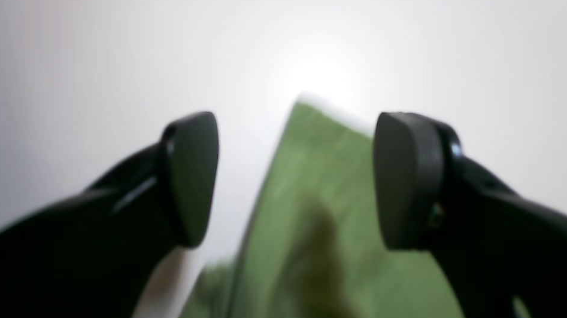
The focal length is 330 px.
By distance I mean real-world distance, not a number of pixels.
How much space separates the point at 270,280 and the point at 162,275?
0.051 m

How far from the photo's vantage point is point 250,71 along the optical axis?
0.185 m

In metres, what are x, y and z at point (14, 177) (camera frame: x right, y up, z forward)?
(-0.129, -0.009, 0.162)

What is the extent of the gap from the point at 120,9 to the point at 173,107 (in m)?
0.068

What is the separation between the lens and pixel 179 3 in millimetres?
192

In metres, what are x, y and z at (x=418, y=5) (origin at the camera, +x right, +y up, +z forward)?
(0.088, 0.099, 0.204)

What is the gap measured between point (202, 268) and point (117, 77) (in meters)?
0.111

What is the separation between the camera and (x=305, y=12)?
0.197m

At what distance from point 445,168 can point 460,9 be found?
0.599ft

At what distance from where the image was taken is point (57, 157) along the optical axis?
166 millimetres

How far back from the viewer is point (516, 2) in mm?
210

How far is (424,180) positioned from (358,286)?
10.5 centimetres

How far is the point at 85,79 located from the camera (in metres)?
0.177

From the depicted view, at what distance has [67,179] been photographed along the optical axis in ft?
0.538

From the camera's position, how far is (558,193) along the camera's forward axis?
0.600 ft

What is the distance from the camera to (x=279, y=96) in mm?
183

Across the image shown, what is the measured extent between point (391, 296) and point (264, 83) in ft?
0.431

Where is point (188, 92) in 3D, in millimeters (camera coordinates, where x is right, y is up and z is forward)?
(-51, 36, 179)
